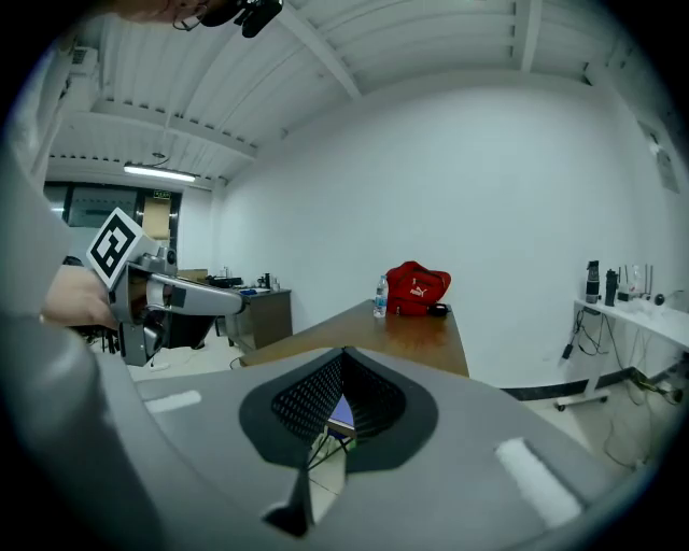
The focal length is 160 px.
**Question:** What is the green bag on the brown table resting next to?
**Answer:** The bag on the table is actually red, and it is next to a clear plastic bottle.

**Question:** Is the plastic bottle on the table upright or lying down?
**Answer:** Upright

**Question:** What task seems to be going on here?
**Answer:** Someone seems to be using hand-held grippers, perhaps to record a demonstration involving the items on the table.

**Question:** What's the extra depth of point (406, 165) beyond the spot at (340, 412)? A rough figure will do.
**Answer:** 77 cm.

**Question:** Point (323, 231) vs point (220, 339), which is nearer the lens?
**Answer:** Point (323, 231).

